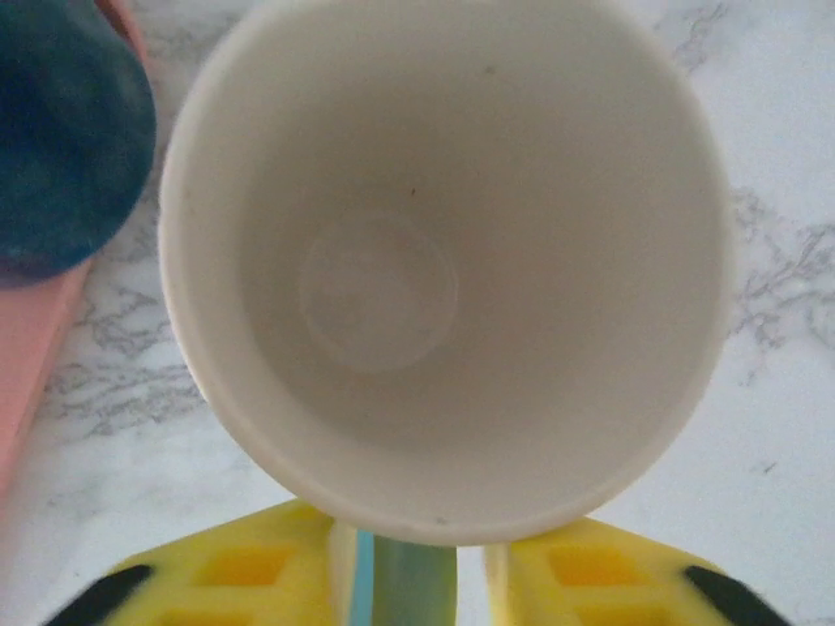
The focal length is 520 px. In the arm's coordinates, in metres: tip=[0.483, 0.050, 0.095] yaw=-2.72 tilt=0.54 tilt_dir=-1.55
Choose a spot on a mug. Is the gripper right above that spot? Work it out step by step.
Mug: at (444, 261)
Where the gripper would land: (420, 515)
Error right in the image ~ 0.020 m
Error up in the image ~ 0.056 m
Image right, in the arm's axes = (cos(yaw), sin(yaw)) = (cos(-2.72), sin(-2.72)) = (-0.912, -0.409)
Image up, in the arm's axes = (-sin(yaw), cos(yaw)) = (0.409, -0.912)
Move = error right * image right + error up * image up = 0.020 * (-0.912, -0.409) + 0.056 * (0.409, -0.912) = (0.005, -0.059) m
Target = tip + move = (0.483, 0.050) + (0.005, -0.059) = (0.488, -0.009) m
Distance to move = sqrt(0.005**2 + (-0.059)**2) = 0.059 m
Lined up (within 0.02 m)? 0.059 >= 0.02, so no
